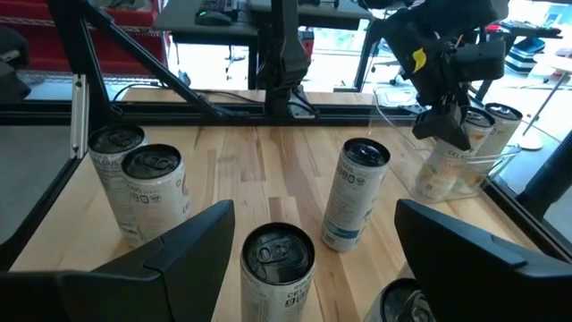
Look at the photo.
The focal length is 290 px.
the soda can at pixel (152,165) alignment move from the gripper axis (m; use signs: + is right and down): (-0.15, 0.05)
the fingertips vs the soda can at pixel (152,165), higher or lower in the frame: lower
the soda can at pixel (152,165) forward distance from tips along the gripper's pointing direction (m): 0.17
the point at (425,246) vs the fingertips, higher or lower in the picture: lower
